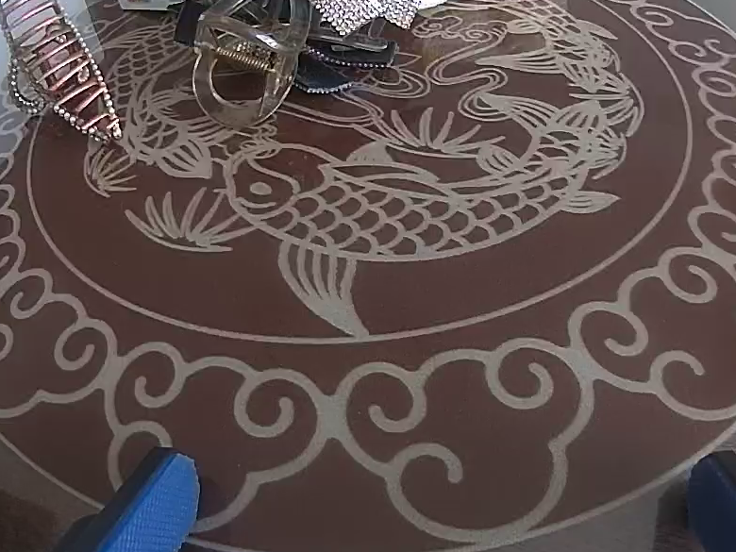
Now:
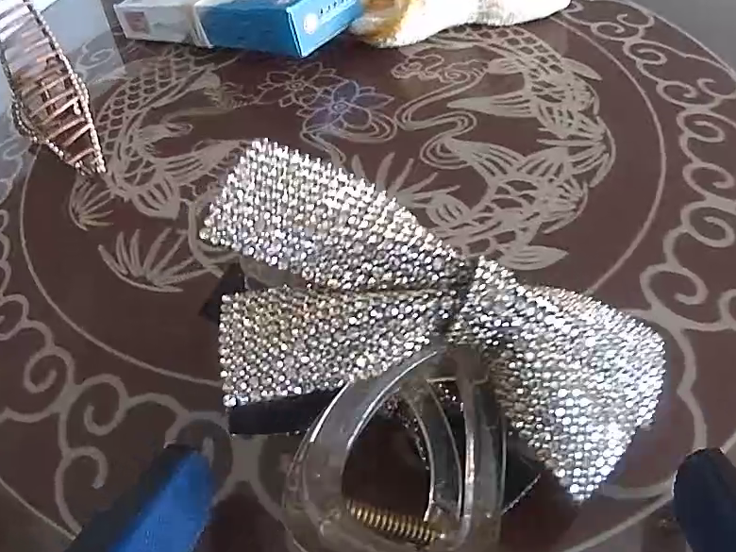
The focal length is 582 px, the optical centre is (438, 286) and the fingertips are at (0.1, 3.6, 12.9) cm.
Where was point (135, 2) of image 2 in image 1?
out of view
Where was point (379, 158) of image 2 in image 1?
[419, 113]
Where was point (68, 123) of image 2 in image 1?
[76, 89]
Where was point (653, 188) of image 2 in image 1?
[684, 138]
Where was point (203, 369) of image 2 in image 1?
[271, 326]
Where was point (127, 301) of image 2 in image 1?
[169, 264]
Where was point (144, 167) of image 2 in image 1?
[164, 130]
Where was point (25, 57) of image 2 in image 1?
[27, 22]
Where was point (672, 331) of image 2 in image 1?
[724, 266]
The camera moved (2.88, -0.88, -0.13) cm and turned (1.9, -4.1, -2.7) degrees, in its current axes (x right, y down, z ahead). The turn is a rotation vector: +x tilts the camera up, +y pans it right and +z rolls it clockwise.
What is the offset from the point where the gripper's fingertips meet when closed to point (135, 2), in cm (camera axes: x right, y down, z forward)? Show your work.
Same point in image 1: out of view, so can't triangulate
Depth ≈ 24.5 cm
Right of the camera ≈ -15.7 cm
Down from the camera ≈ -14.7 cm
Offset = (right, down, depth) − fingertips = (-15.7, -14.7, 24.5) − (0.1, 3.6, 12.9) = (-15.8, -18.3, 11.6) cm
Between the fingers? no
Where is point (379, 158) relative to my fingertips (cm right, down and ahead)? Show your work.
Same point in image 1: (419, 113)
Lens distortion: small
With the camera's turn undone = (419, 113) rotated by (-1.9, 4.1, 2.7) degrees = (468, 134)
Parallax in x = 468 − 379 = 89 px
Pixels from centre = 468 − 438 = 30 px
Depth = (focal length × move right − pixels from centre × move ahead) / parallax = (582 × 2.88 − 30 × (-0.13)) / 89 = (1676.16 − (-3.9)) / 89 = 1680.06 / 89 = 18.9 cm
Right of the camera = (x − centre x) × depth / focal length = (379 − 438) × 18.9 / 582 = -1.9 cm
Down from the camera = (y − centre y) × depth / focal length = (158 − 286) × 18.9 / 582 = -4.2 cm
Offset = (right, down, depth) − fingertips = (-1.9, -4.2, 18.9) − (0.1, 3.6, 12.9) = (-2.0, -7.8, 6.0) cm
Between the fingers? no
